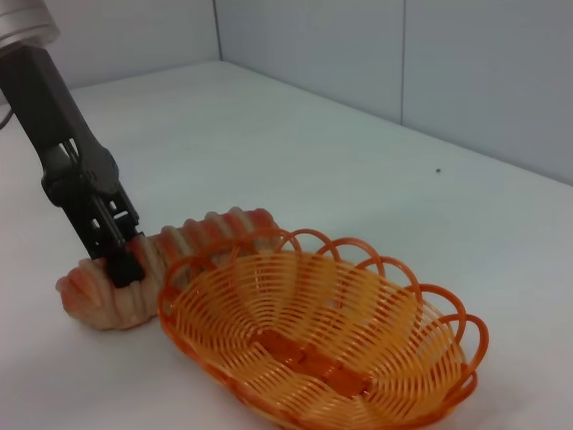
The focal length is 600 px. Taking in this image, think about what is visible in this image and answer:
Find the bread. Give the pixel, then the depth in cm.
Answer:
(189,238), 39.0 cm

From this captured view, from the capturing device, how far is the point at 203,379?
1.080 feet

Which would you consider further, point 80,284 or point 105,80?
point 105,80

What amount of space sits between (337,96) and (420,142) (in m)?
0.169

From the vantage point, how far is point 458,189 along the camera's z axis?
1.670ft

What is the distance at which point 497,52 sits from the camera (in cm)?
52.0

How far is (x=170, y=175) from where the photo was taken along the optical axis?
581mm

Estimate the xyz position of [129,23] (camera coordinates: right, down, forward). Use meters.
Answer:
(-0.227, -0.278, 0.890)

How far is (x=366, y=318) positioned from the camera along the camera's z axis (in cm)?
33.9

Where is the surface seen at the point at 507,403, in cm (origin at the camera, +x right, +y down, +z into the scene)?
(10.8, 9.2, 29.7)

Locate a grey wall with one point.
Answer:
(475, 59)

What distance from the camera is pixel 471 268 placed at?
403 millimetres

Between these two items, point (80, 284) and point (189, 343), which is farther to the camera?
point (80, 284)

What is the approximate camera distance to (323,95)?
76.8cm

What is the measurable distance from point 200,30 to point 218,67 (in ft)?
0.218

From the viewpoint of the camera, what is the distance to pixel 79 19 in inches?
33.61

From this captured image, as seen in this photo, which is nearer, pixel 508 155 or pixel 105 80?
pixel 508 155

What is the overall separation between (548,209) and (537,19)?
15.0cm

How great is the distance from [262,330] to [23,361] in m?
0.139

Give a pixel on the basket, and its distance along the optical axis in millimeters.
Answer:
(235, 320), 356 millimeters
